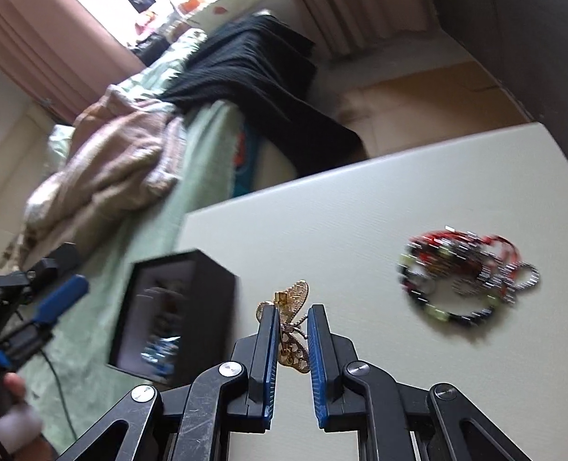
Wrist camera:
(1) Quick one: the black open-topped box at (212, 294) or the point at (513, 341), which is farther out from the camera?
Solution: The black open-topped box at (212, 294) is more distant.
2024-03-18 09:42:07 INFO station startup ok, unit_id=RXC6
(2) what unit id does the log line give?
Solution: RXC6
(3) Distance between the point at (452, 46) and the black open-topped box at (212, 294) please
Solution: Close to 59.0 inches.
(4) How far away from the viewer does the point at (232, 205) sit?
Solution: The camera is 13.2 inches from the point at (232, 205).
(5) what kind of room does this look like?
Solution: it looks like a bedroom, with a bed beside a white table.
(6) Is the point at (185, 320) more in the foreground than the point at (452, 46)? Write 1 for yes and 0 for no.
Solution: 1
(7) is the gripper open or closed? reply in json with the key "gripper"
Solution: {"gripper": "open"}
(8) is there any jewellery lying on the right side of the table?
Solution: yes, there's a little pile of bracelets and chains there.
